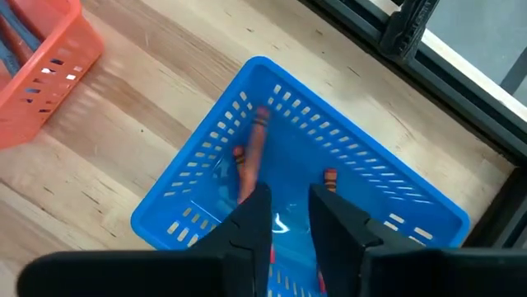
(1) After turning this image 90 degrees to the left, is the orange basket at x=34, y=93 in the bottom or top half?
Solution: bottom
(2) Within the frame, could more equal-width items be lined up side by side to the right of the orange basket at x=34, y=93 than to its left?
Solution: yes
